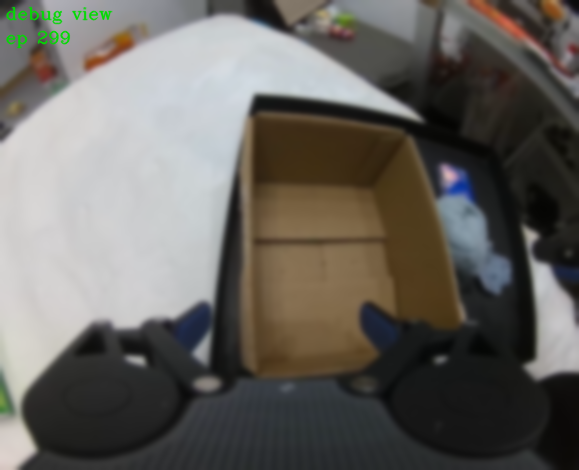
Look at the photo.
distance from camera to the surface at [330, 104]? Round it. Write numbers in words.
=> thirty-two centimetres
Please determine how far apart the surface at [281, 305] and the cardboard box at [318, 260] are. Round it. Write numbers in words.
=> six centimetres
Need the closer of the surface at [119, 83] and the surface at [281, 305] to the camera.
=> the surface at [281, 305]
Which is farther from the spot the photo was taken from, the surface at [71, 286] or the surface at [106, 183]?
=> the surface at [106, 183]
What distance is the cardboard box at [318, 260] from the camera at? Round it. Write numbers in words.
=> twenty-six centimetres
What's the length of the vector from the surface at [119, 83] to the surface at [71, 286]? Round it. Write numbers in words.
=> thirty-eight centimetres
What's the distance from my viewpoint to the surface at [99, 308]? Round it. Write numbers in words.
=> twenty-two centimetres
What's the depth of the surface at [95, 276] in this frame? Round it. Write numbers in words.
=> twenty-three centimetres
